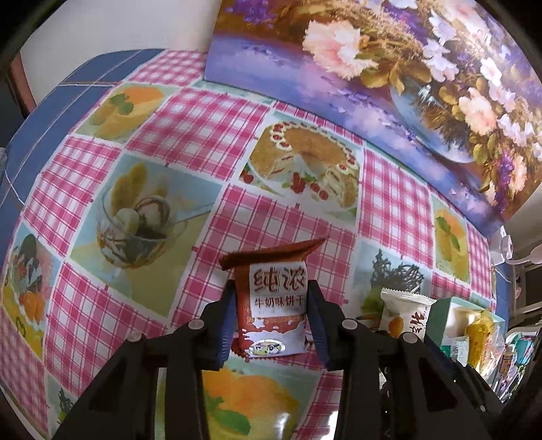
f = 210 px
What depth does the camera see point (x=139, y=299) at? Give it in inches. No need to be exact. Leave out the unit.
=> 5
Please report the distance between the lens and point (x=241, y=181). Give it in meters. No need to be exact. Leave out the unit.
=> 0.18
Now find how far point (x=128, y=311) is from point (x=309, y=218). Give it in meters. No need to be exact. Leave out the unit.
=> 0.17
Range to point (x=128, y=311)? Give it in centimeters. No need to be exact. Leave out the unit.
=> 12
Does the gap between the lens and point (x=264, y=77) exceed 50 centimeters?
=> no
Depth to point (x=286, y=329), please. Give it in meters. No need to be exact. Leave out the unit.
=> 0.11
